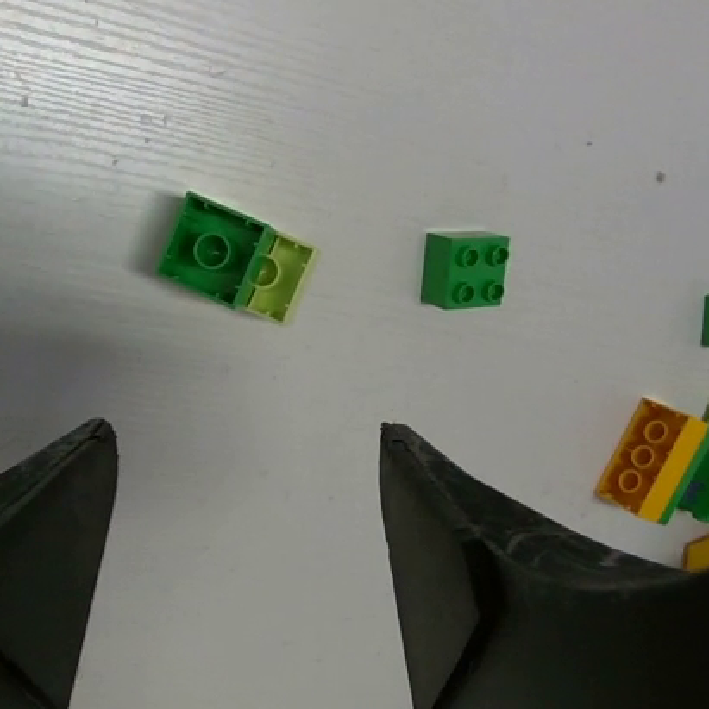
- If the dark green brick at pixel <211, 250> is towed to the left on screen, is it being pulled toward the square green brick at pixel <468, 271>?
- no
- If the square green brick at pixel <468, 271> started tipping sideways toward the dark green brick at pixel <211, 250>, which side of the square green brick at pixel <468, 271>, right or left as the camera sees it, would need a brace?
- left
